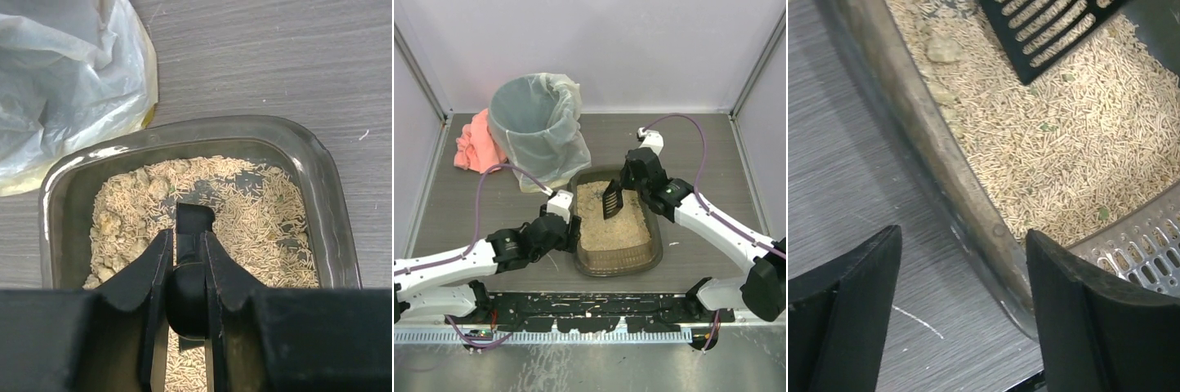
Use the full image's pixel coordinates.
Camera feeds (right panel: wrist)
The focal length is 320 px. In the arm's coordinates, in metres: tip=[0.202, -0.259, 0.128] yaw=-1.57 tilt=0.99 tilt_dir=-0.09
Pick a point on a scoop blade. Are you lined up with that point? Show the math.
Scoop blade: pixel (1048, 33)
Spot straight below the gripper: (951, 233)
Offset right in the image ~ 0.071 m
Offset up in the image ~ 0.147 m
Image right, in the arm's axes = (cos(yaw), sin(yaw)) = (cos(-1.57), sin(-1.57)) = (0.001, -1.000)
Image up, in the arm's axes = (-sin(yaw), cos(yaw)) = (1.000, 0.001)
Move = offset right * image right + offset up * image up = 0.071 * (0.001, -1.000) + 0.147 * (1.000, 0.001) = (0.147, -0.071) m
Target = tip + move = (0.202, -0.259) + (0.147, -0.071) = (0.349, -0.330) m
Length of the move = sqrt(0.147**2 + (-0.071)**2) = 0.163 m
Lined up (within 0.02 m)? 0.163 >= 0.02, so no
